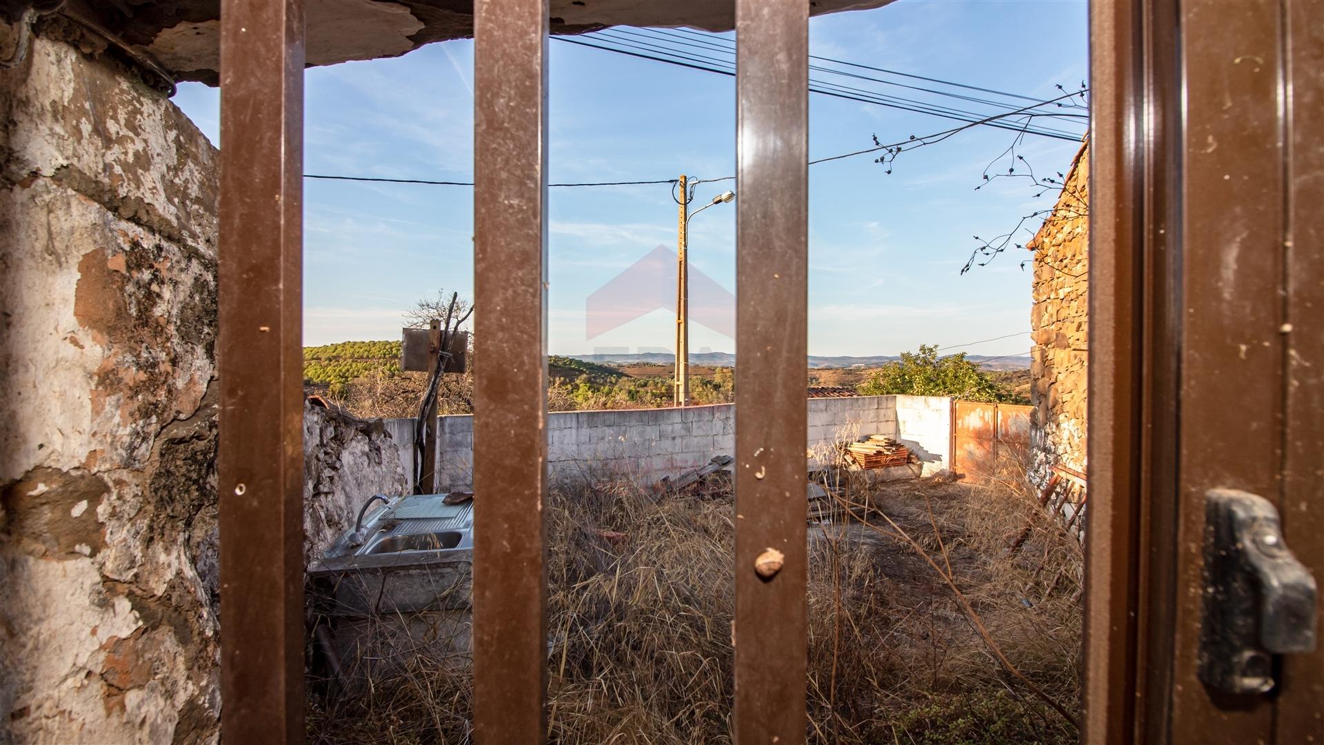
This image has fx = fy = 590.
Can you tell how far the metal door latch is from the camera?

approximately 368 mm

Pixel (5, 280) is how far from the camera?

approximately 414 mm

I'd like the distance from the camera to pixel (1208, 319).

approximately 376 mm

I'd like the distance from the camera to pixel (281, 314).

approximately 408 mm

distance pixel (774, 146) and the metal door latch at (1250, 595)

approximately 415 mm

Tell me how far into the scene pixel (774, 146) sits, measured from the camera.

approximately 403 mm

